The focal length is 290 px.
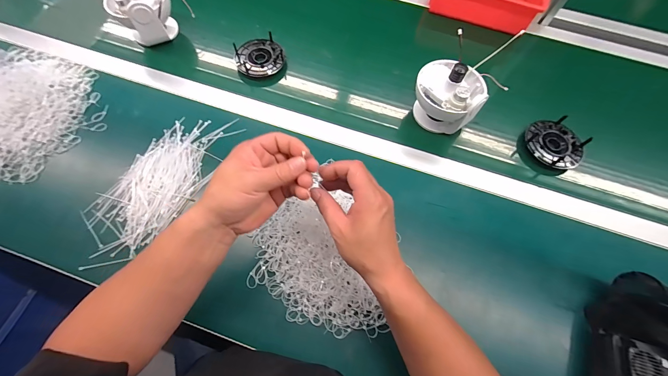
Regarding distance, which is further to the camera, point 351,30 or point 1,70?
point 351,30

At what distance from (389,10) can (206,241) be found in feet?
2.400

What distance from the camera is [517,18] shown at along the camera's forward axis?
62.1 centimetres

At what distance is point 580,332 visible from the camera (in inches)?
15.95

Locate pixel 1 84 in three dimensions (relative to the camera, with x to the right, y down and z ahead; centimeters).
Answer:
(-61.5, -19.2, 52.8)

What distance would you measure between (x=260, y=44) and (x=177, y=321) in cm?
52.2

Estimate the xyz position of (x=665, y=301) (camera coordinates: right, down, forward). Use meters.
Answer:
(0.414, 0.142, 0.356)

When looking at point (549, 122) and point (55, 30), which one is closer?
point (549, 122)

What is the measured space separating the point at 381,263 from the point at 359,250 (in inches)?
1.00

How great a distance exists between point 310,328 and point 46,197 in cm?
47.7

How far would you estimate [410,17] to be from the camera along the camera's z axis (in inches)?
28.59

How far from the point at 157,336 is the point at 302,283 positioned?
17.8cm

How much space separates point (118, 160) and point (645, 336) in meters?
0.822

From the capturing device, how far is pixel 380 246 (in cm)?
28.7

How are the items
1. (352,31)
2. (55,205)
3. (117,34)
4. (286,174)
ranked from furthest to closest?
(352,31) → (117,34) → (55,205) → (286,174)

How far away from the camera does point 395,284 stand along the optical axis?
28.8cm

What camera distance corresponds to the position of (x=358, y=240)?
291 mm

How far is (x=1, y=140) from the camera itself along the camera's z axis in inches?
19.29

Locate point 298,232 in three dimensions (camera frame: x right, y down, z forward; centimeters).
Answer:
(-5.4, 6.8, 43.1)

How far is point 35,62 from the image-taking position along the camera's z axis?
0.562m

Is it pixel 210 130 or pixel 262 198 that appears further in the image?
pixel 210 130

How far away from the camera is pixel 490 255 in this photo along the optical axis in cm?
44.4

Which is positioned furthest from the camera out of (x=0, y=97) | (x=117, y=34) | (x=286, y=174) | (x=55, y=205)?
(x=117, y=34)
